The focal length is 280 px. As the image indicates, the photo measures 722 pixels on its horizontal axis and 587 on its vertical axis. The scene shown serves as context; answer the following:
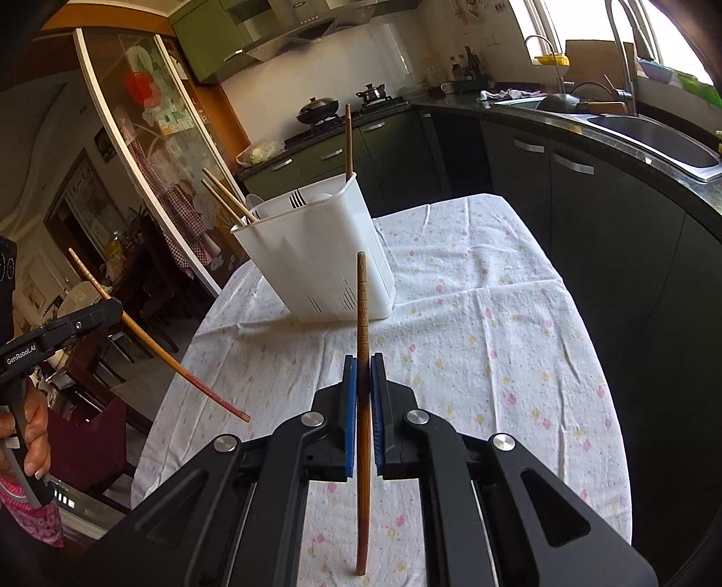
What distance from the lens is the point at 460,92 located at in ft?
4.399

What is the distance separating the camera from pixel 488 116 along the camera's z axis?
0.698m

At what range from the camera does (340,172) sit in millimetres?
1734

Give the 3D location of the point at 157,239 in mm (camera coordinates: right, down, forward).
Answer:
(-1253, -365, 1374)

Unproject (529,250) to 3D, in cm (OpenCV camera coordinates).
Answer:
(21.7, -6.1, 30.4)

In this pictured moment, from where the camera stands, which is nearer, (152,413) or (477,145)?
(477,145)

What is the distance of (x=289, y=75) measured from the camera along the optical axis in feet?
5.379

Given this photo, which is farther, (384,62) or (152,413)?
(384,62)

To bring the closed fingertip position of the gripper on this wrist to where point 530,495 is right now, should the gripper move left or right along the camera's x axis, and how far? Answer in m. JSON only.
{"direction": "right", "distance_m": 0.046}

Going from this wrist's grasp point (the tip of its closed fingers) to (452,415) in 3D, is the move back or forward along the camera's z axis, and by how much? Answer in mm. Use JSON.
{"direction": "forward", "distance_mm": 81}

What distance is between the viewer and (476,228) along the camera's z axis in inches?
15.01

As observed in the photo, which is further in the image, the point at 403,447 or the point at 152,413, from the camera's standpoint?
the point at 152,413

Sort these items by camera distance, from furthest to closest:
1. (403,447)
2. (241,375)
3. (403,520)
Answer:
1. (241,375)
2. (403,520)
3. (403,447)

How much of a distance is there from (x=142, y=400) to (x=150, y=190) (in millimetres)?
1706

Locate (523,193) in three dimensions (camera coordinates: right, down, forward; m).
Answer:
(0.522, -0.330, 0.725)

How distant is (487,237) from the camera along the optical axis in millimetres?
355

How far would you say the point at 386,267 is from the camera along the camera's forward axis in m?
0.312

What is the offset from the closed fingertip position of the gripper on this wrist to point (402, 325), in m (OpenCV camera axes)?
(0.046, -0.007, 0.167)

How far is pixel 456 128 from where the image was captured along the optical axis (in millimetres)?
1020

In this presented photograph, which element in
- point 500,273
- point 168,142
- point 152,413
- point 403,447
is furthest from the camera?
point 152,413

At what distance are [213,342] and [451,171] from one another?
147.9 centimetres

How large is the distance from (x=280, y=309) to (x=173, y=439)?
26.3 cm

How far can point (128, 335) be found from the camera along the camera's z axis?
187.1cm

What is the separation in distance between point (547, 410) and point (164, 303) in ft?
6.911

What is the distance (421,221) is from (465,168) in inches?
37.86

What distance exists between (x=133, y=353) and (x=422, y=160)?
319.2 centimetres

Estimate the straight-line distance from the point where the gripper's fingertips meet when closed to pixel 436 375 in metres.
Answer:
0.139
